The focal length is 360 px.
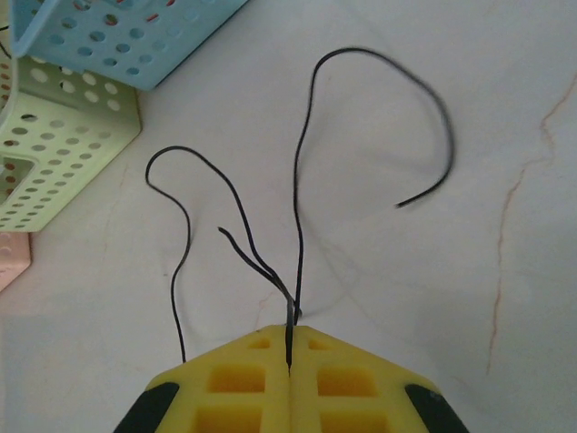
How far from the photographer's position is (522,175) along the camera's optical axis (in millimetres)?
122

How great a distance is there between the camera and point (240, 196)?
199 mm

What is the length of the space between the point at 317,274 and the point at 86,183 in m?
0.235

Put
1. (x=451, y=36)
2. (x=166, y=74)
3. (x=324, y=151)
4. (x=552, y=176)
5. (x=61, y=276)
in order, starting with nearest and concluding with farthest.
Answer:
(x=552, y=176) < (x=451, y=36) < (x=324, y=151) < (x=166, y=74) < (x=61, y=276)

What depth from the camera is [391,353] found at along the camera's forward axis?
14.2 cm

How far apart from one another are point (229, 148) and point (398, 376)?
166 millimetres

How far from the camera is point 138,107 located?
0.268 meters

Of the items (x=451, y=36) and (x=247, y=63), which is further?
(x=247, y=63)

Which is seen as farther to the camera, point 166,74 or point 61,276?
point 61,276

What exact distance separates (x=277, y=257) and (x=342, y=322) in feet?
0.149

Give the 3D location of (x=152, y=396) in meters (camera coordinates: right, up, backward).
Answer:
(-0.023, -0.031, -0.060)

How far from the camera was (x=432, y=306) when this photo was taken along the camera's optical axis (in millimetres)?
135

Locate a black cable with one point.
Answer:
(295, 173)

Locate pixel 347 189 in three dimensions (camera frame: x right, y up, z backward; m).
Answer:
(0.026, 0.012, -0.160)

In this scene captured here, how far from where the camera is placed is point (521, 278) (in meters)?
0.119

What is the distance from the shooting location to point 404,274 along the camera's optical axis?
14.2 centimetres

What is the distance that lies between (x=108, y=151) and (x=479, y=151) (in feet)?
0.818

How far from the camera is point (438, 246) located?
0.135m
